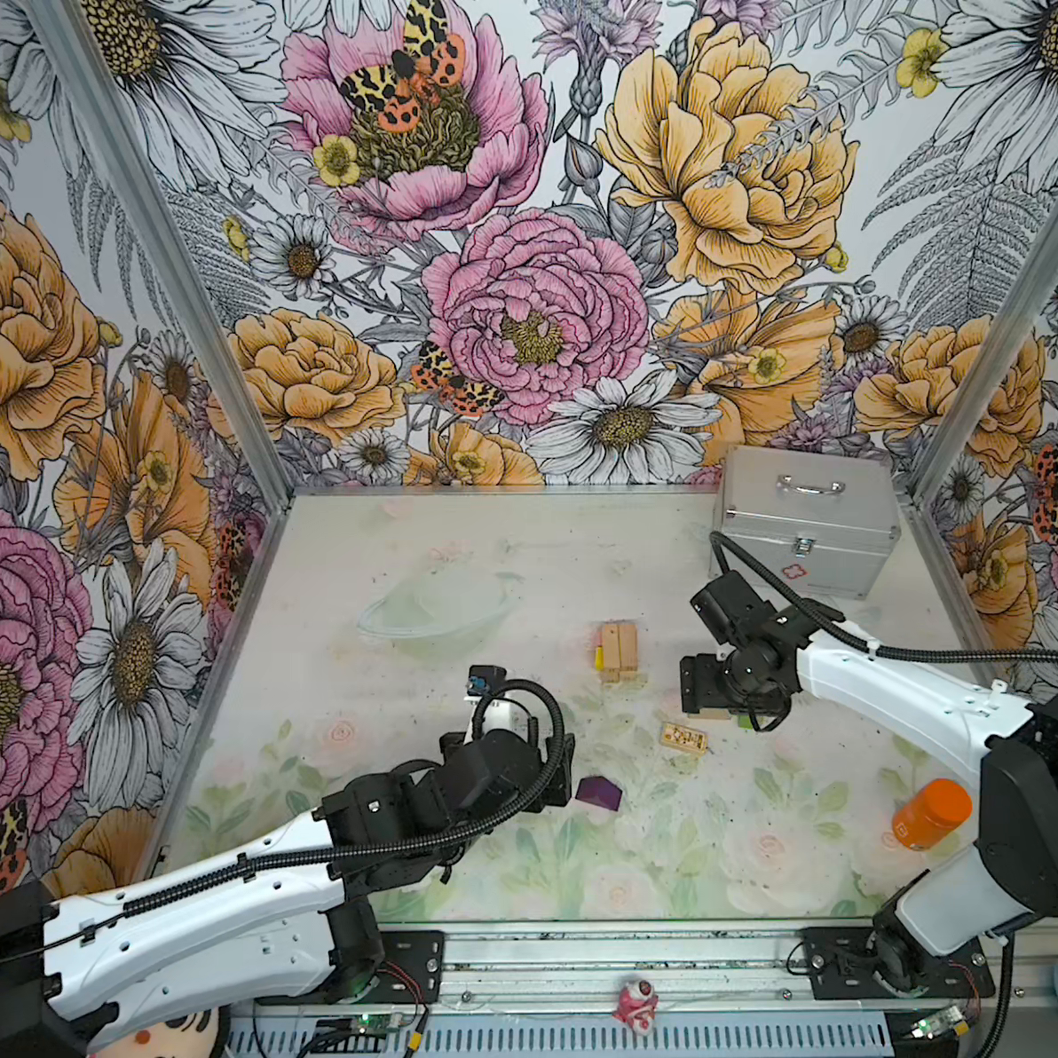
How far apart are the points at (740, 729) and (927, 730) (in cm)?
44.0
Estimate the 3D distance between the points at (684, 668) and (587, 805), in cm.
22.5
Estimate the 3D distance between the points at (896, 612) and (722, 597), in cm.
51.7
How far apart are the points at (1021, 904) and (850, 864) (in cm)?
37.5
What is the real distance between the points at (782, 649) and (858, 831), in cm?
38.6
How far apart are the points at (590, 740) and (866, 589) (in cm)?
49.9
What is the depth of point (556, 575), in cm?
111.8
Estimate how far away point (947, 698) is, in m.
0.51
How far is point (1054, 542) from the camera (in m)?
0.95
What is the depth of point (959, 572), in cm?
117.9
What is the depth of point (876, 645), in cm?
56.1
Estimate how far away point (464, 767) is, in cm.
54.2
